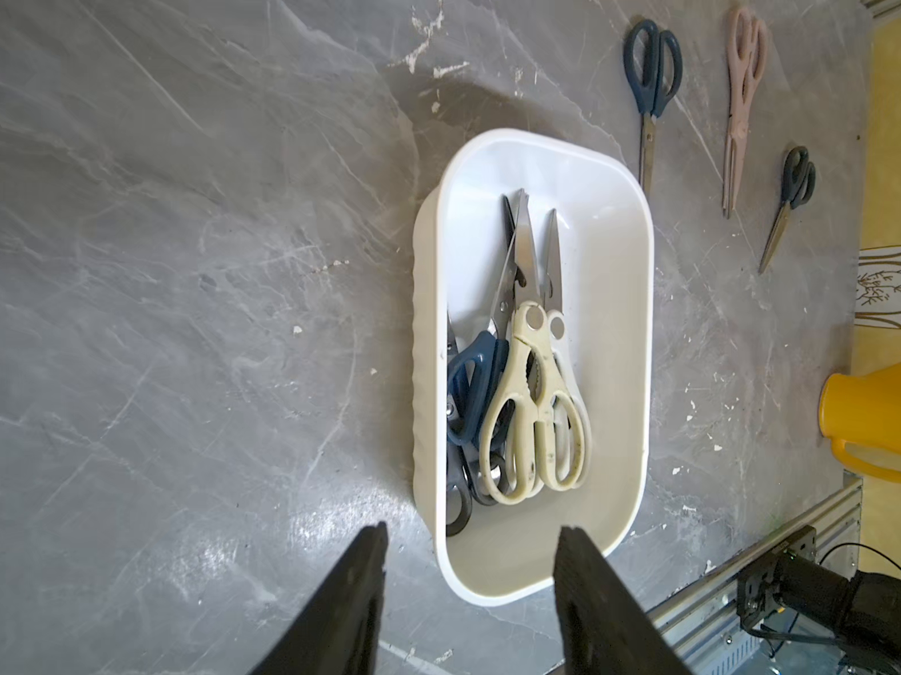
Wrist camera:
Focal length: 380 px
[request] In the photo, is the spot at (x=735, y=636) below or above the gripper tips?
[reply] below
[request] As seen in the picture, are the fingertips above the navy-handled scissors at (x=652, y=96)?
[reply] no
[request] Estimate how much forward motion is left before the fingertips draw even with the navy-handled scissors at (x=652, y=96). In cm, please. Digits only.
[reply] 32.5
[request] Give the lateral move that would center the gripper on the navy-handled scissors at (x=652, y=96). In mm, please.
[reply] right: 163
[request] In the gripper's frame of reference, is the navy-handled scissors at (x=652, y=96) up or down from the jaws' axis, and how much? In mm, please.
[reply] up: 109
